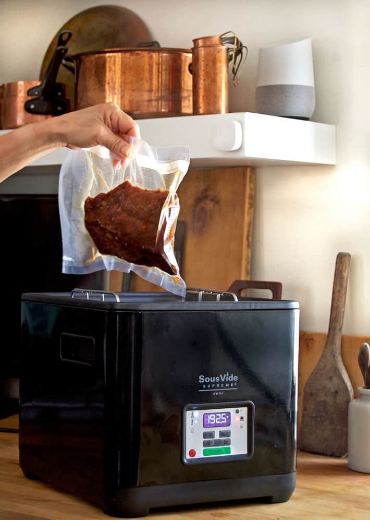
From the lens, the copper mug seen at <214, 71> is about 2.08 metres away.
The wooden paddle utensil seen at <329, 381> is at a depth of 2.08 metres.
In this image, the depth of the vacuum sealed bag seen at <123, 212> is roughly 1.85 metres.
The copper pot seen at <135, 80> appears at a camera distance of 2.14 metres.
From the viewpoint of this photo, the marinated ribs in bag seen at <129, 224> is 1.84 metres away.
